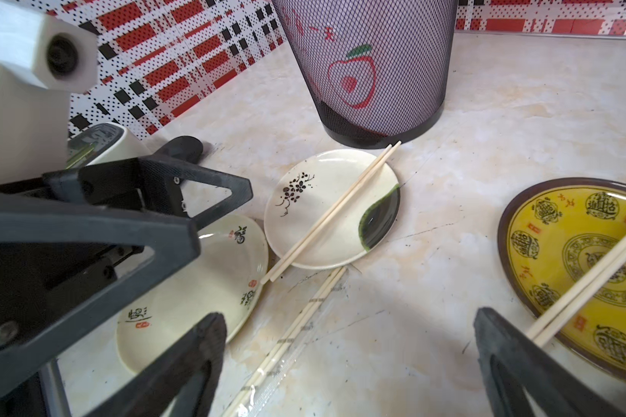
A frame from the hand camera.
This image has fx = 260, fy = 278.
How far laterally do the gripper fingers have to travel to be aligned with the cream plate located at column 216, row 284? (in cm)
left 13.6 cm

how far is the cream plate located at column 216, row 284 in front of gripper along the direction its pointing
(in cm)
about 13.0 cm

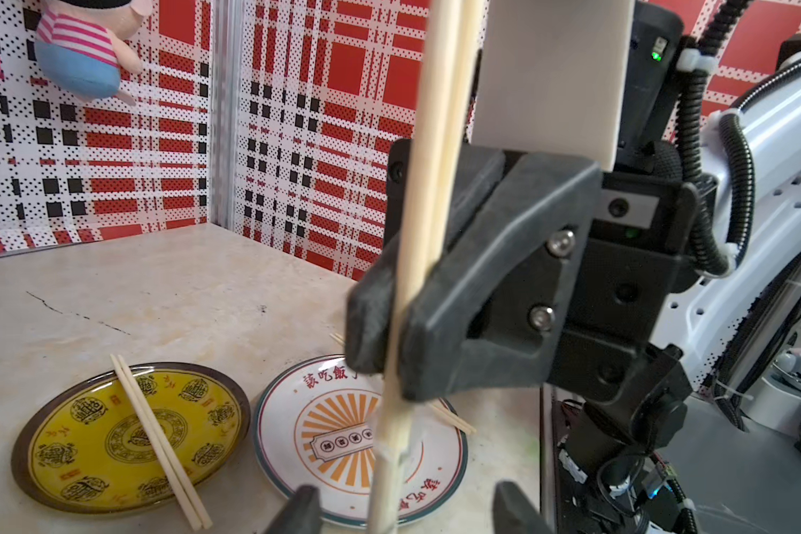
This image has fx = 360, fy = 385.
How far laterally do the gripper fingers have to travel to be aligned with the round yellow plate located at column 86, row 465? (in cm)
left 23.1 cm

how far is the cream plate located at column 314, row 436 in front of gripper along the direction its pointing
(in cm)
about 18.1 cm

